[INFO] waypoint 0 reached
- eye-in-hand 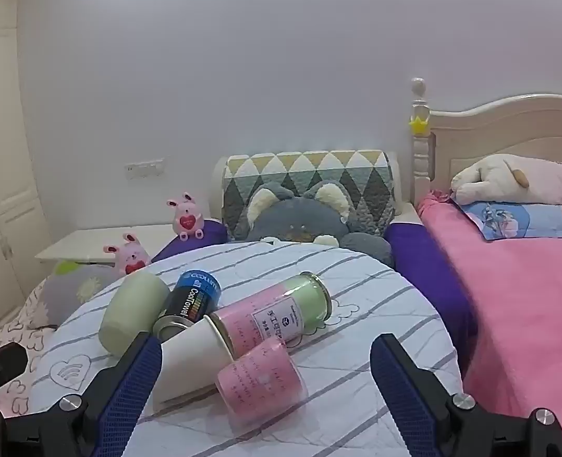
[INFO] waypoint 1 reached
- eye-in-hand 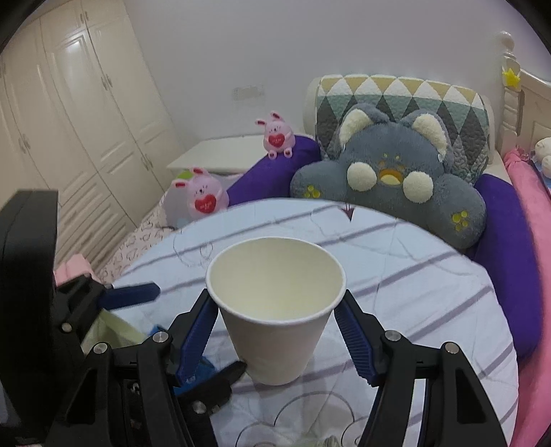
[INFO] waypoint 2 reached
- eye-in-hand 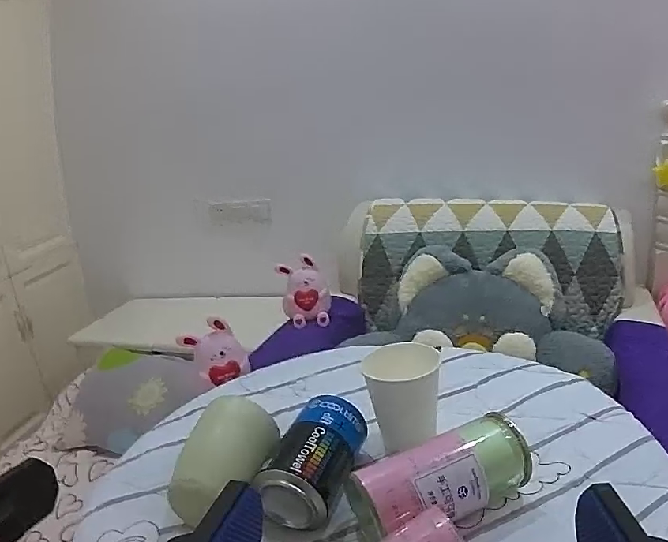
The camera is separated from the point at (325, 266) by 155 centimeters.
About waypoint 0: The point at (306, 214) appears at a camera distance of 107 centimeters.
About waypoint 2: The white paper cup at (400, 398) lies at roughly 40 centimeters from the camera.
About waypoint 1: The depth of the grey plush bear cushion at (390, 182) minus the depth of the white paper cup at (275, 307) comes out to 45 centimeters.
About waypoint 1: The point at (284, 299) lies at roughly 12 centimeters from the camera.
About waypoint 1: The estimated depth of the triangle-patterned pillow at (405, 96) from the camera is 57 centimeters.
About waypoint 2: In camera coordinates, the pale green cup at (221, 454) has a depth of 36 centimeters.
